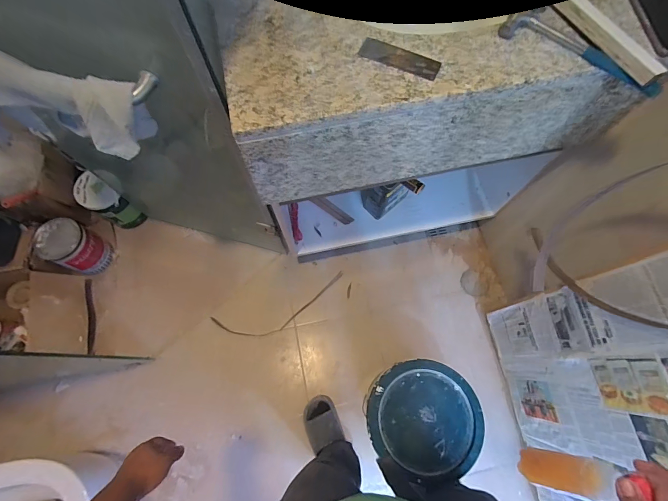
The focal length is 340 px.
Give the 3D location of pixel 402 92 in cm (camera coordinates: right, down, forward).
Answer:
(11.0, -25.3, 54.8)

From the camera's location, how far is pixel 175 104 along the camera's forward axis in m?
1.243

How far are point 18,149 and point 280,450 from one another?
1360 millimetres

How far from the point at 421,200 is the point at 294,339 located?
72.4 centimetres

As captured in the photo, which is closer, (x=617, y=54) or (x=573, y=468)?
(x=573, y=468)

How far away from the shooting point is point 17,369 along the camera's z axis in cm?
127.4

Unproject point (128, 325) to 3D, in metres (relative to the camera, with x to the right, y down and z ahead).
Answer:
(-0.824, 0.303, 1.374)

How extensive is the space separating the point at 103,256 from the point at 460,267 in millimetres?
1481

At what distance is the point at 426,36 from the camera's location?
581 mm

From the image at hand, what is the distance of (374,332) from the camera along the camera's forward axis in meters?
1.363

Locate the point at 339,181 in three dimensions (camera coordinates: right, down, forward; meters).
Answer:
(0.011, -0.148, 0.733)

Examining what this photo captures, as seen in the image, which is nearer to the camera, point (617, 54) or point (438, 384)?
point (617, 54)

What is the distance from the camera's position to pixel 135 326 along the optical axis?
1.376 m

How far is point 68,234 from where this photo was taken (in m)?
1.300

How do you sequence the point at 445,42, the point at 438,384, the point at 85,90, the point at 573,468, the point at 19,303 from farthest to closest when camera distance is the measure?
the point at 19,303, the point at 438,384, the point at 445,42, the point at 85,90, the point at 573,468

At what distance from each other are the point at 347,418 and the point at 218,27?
3.978 feet

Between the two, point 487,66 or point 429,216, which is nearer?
point 487,66

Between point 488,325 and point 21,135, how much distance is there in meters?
1.775

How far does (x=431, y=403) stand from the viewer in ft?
3.116

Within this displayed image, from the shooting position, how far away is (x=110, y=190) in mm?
1281

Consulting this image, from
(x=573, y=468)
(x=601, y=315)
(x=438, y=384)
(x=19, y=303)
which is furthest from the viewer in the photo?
(x=19, y=303)

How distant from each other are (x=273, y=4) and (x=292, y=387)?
115.4 cm

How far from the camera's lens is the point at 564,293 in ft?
2.792
